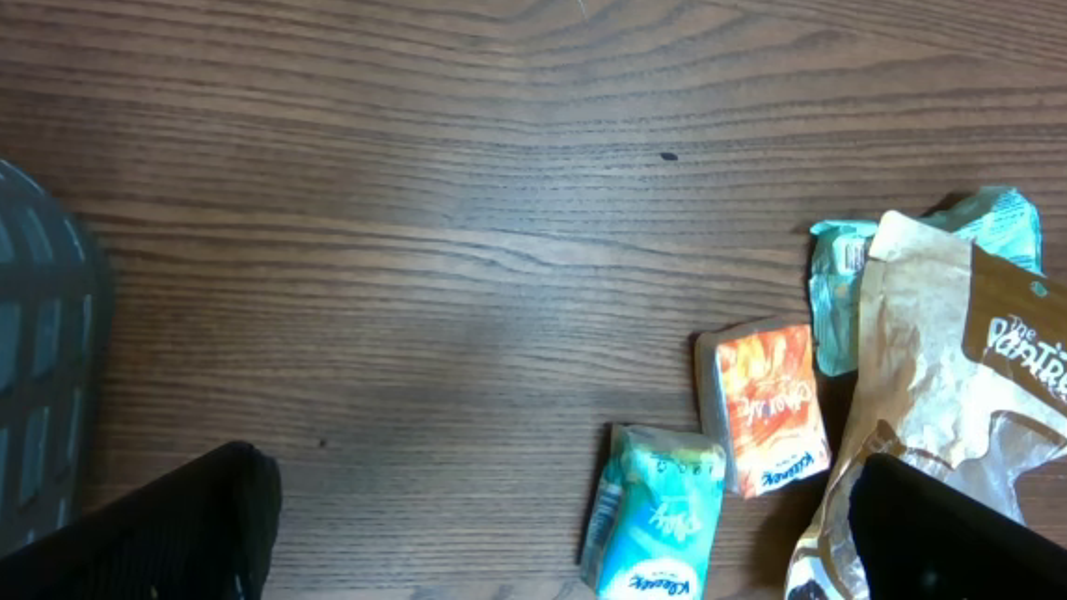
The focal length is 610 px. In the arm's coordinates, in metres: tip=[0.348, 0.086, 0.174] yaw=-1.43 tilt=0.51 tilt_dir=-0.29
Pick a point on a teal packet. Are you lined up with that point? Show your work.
Teal packet: at (660, 494)
Going straight down, the gripper lands at: (466, 343)
Error right in the image ~ 0.080 m
Error up in the image ~ -0.063 m
Image right, in the arm's axes = (cos(yaw), sin(yaw)) = (cos(-1.43), sin(-1.43)) = (0.140, -0.990)
Image up, in the arm's axes = (-sin(yaw), cos(yaw)) = (0.990, 0.140)
Move = error right * image right + error up * image up = 0.080 * (0.140, -0.990) + (-0.063) * (0.990, 0.140) = (-0.051, -0.088) m
Target = tip + move = (0.348, 0.086) + (-0.051, -0.088) = (0.297, -0.002) m
Distance to move = sqrt((-0.051)**2 + (-0.088)**2) = 0.102 m
Lined up (within 0.02 m)? 0.102 >= 0.02, so no
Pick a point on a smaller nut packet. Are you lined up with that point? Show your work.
Smaller nut packet: at (755, 375)
Going straight down, the gripper lands at: (466, 343)
Error right in the image ~ 0.129 m
Error up in the image ~ -0.014 m
Image right, in the arm's axes = (cos(yaw), sin(yaw)) = (cos(-1.43), sin(-1.43)) = (0.140, -0.990)
Image up, in the arm's axes = (-sin(yaw), cos(yaw)) = (0.990, 0.140)
Move = error right * image right + error up * image up = 0.129 * (0.140, -0.990) + (-0.014) * (0.990, 0.140) = (0.004, -0.130) m
Target = tip + move = (0.348, 0.086) + (0.004, -0.130) = (0.352, -0.044) m
Distance to move = sqrt(0.004**2 + (-0.130)**2) = 0.130 m
Lined up (within 0.02 m)? 0.130 >= 0.02, so no
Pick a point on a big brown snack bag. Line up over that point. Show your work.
Big brown snack bag: at (1008, 379)
Going straight down, the gripper lands at: (466, 343)
Error right in the image ~ 0.225 m
Error up in the image ~ -0.013 m
Image right, in the arm's axes = (cos(yaw), sin(yaw)) = (cos(-1.43), sin(-1.43)) = (0.140, -0.990)
Image up, in the arm's axes = (-sin(yaw), cos(yaw)) = (0.990, 0.140)
Move = error right * image right + error up * image up = 0.225 * (0.140, -0.990) + (-0.013) * (0.990, 0.140) = (0.019, -0.225) m
Target = tip + move = (0.348, 0.086) + (0.019, -0.225) = (0.367, -0.139) m
Distance to move = sqrt(0.019**2 + (-0.225)**2) = 0.226 m
Lined up to begin with (within 0.02 m)? 0.226 >= 0.02, so no
